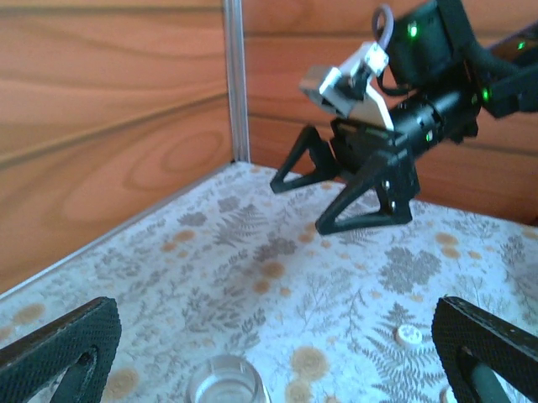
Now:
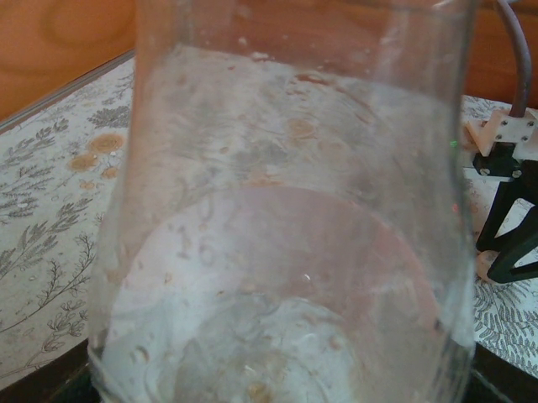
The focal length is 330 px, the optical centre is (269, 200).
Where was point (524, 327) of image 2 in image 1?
[418, 382]
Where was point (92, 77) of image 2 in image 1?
[185, 191]
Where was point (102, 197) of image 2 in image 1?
[175, 269]
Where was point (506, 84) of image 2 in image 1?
[497, 201]
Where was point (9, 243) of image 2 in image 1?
[124, 289]
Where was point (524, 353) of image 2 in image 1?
[409, 397]
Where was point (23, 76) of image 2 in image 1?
[146, 192]
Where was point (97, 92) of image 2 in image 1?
[186, 202]
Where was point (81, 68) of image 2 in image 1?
[179, 184]
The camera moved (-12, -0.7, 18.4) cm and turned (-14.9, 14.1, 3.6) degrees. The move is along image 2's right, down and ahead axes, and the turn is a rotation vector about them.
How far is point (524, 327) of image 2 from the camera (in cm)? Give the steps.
In image 1: (418, 382)
Lens distortion: small
Without the rotation = (418, 382) rotated by (14.9, -14.1, -3.6) degrees = (326, 268)
Disparity in x = 326 - 524 = -198 px
Pixels from centre = 326 - 269 = 57 px
Depth = (focal length * move right - pixels from centre * move ahead) / disparity = (330 * (-12) - 57 * 18.4) / (-198) = (-3960 - 1048.8) / (-198) = -5008.8 / (-198) = 25.3 cm
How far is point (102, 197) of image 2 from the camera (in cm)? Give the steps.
In image 1: (175, 269)
Lens distortion: small
Without the rotation = (175, 269) rotated by (14.9, -14.1, -3.6) degrees = (84, 193)
Disparity in x = 84 - 102 = -18 px
Pixels from centre = 84 - 269 = -185 px
Depth = (focal length * move right - pixels from centre * move ahead) / disparity = (330 * (-12) - (-185) * 18.4) / (-18) = (-3960 - (-3404)) / (-18) = -556 / (-18) = 30.9 cm
